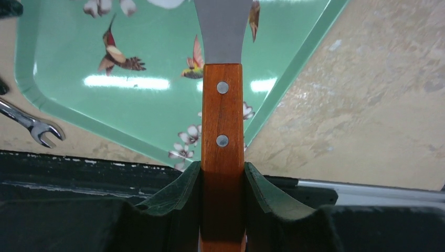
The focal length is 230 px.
Estimate how far from the lens the spot at pixel (71,147) is. Use a full sentence. The depth of the spot at pixel (71,147) is 350 millimeters.
Say which is more distant from the camera: the spot at pixel (74,139) or the flat steel blade near (222,39). Use a full sentence. Out of the spot at pixel (74,139) and the flat steel blade near (222,39), the one further from the camera is the spot at pixel (74,139).
Is the spot at pixel (194,156) less than 160 millimeters out from the lens? No
Which is farther from the spot the photo was taken from, the spot at pixel (218,236) or the spot at pixel (101,135)? Use a full sentence. Ranking the spot at pixel (218,236) and the spot at pixel (101,135) by depth, the farther comes out as the spot at pixel (101,135).
The spot at pixel (272,109): less than 200 millimeters from camera? No
Along the viewing direction, how far away is the spot at pixel (76,93)? Use a full sentence. The camera sees the spot at pixel (76,93) at a depth of 305 millimeters.
